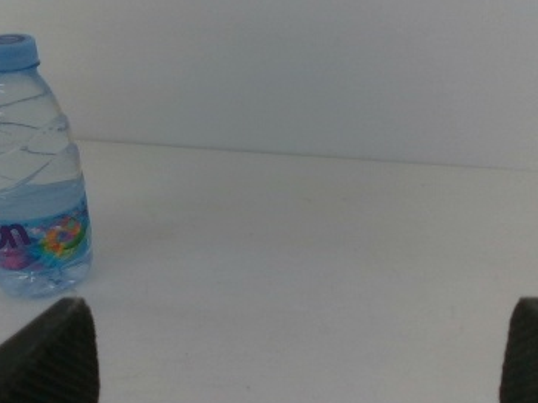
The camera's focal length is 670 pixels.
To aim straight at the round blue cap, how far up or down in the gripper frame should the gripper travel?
About 0.6 cm up.
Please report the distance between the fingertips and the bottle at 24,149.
The gap is 31.6 cm.
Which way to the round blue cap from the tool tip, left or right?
Left, as far as I can tell.
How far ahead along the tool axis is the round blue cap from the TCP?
The round blue cap: 27.9 cm.
